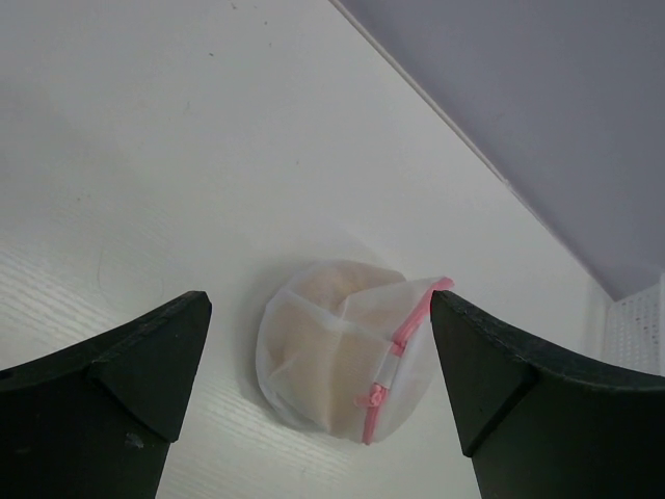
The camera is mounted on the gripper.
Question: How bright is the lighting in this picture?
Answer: Rather dim and soft

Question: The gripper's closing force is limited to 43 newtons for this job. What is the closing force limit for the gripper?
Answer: The closing force is limited to 43 newtons.

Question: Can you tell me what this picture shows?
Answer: A rounded, see-through white mesh bag with a pink zipper lies on a pale surface between two dark gripper fingers.

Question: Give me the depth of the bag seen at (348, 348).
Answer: 12 inches

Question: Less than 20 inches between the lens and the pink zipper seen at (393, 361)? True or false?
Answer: true

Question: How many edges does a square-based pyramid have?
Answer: Eight edges

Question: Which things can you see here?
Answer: A white mesh bag with pink trim and something beige inside, two dark gripper fingers, a pale surface and part of a white perforated object at the right edge.

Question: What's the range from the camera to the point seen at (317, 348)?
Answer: 12 inches

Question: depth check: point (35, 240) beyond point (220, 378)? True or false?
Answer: false

